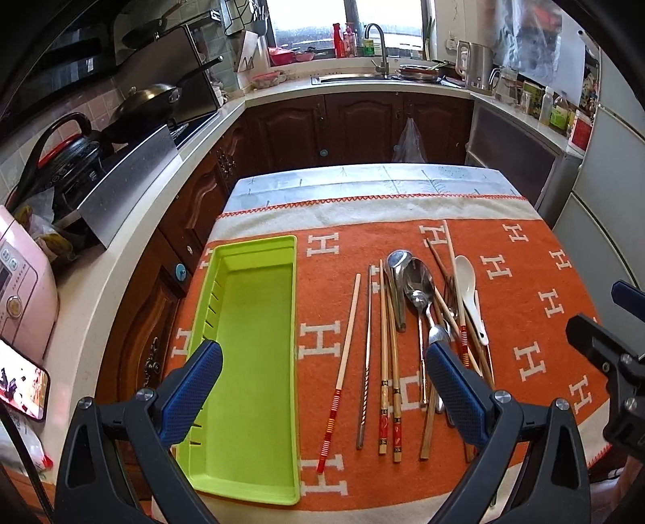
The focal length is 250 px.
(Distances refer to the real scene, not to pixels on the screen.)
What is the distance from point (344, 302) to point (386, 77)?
139.8 centimetres

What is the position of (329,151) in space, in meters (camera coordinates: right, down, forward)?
(0.039, -0.589, 1.095)

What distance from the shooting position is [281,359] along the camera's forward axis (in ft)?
0.859

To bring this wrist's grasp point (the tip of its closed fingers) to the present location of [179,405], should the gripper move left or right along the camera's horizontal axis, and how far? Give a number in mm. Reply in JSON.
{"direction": "left", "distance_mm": 50}

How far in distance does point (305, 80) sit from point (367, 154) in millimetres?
580

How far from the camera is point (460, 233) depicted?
13.85 inches

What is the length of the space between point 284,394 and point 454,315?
0.215 m

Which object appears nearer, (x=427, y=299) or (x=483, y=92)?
(x=427, y=299)

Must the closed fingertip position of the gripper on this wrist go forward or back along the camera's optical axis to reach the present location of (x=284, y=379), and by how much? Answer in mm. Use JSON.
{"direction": "forward", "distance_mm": 117}

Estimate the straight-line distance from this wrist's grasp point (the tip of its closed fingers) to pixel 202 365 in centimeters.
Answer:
6.4

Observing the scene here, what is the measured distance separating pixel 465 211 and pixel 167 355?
604 mm

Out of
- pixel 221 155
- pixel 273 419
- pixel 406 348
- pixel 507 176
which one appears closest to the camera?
pixel 273 419

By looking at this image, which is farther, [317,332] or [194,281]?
[194,281]

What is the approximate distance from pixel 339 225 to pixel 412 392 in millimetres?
267

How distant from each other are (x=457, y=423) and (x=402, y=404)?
0.542 ft

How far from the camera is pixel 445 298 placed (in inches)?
11.09

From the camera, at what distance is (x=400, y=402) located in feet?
0.714

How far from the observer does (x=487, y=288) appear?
284 mm

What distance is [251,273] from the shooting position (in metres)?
0.343

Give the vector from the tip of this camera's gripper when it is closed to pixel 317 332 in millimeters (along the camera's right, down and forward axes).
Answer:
(-4, 33, 149)

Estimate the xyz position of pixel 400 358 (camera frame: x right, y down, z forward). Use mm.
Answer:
(85, 91, 248)

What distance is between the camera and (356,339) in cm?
26.8

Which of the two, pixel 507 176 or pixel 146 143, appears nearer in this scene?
pixel 146 143

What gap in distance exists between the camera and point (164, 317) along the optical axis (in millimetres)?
396

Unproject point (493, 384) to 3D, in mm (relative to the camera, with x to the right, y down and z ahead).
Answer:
(189, 121, 204)

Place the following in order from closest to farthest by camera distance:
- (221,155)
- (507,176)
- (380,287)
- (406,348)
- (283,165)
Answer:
1. (406,348)
2. (380,287)
3. (221,155)
4. (507,176)
5. (283,165)

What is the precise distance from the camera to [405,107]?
2.976ft
